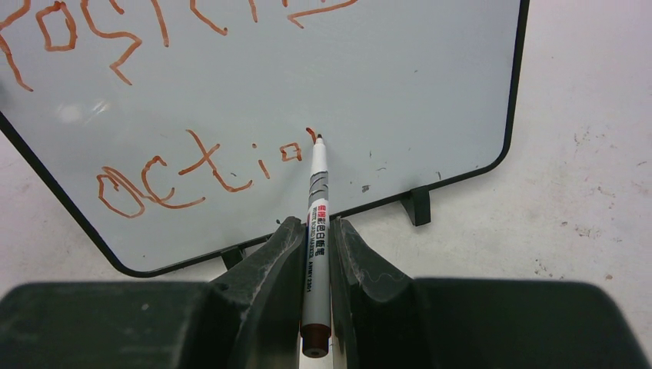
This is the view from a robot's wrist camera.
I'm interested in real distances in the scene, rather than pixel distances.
- point column 441, row 26 ↔ point column 159, row 171 distance: 7.4 inches.
- camera-to-point column 33, row 178 distance: 12.2 inches.
- distance camera to point column 426, row 167: 9.7 inches.
